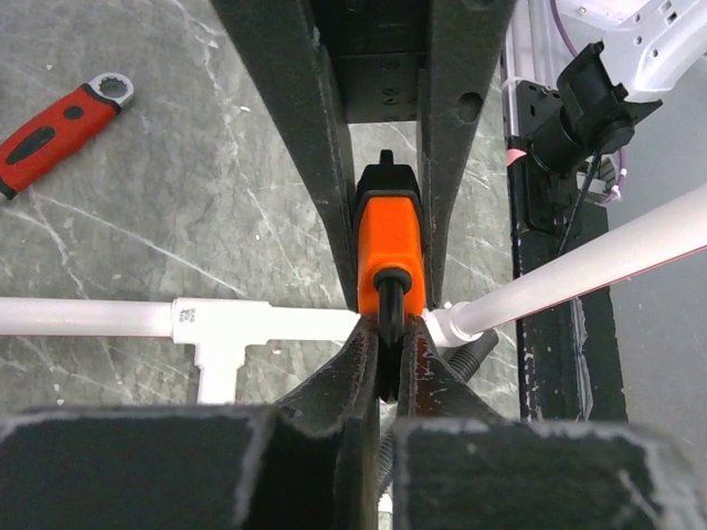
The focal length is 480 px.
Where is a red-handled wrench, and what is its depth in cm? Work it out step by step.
Position in the image: (49, 138)
Opposite edges: (17, 131), (46, 171)
Span in pixels = √((46 - 17)² + (171 - 131)²) = 49 px
Physical span ≈ 3.5 cm
Distance from the camera = focal length · physical span / span in pixels = 480 · 3.5 / 49 = 34.3 cm
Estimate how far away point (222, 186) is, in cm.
41.0
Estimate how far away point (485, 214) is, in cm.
50.4
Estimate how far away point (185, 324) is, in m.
0.334
